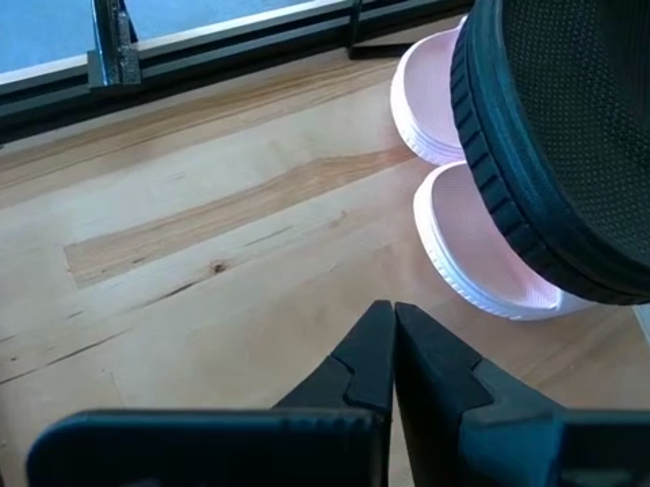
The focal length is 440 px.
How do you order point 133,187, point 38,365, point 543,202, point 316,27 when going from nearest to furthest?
point 543,202
point 38,365
point 133,187
point 316,27

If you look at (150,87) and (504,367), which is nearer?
(504,367)

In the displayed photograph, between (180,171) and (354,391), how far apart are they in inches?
8.72

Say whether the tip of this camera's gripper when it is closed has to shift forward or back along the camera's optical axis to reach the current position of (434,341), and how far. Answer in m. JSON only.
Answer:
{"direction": "back", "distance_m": 0.029}

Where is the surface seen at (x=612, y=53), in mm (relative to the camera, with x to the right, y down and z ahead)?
(68, -45, 97)

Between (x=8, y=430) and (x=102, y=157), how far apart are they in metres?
0.14

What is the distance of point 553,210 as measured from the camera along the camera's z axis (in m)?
0.08

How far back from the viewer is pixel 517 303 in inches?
8.95

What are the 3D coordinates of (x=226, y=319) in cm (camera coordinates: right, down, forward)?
(-4.9, 3.9, 22.7)

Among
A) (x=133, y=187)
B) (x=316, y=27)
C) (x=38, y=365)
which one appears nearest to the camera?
(x=38, y=365)

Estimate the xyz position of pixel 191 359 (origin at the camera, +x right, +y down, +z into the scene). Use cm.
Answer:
(-6.4, 5.6, 21.8)

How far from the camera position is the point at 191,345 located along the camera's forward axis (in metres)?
0.22

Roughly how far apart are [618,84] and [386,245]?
0.17 metres

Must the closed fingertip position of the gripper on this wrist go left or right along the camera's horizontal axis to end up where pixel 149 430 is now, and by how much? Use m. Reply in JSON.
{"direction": "left", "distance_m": 0.032}

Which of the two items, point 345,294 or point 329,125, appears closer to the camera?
point 345,294

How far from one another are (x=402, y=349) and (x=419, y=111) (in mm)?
214

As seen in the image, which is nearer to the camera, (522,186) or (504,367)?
(522,186)

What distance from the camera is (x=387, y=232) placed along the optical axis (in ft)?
0.84

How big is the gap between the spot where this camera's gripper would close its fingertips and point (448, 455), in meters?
0.05

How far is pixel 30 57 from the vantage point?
26.8 centimetres

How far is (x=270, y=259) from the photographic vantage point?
0.792ft

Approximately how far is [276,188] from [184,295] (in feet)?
0.26

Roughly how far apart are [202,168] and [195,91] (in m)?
0.06

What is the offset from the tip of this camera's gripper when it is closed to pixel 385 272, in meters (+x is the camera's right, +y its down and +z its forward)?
(0.015, -0.004, 0.138)

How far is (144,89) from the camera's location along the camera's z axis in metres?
0.27

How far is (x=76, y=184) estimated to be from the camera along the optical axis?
24.6cm

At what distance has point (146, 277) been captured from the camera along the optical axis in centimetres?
23.1
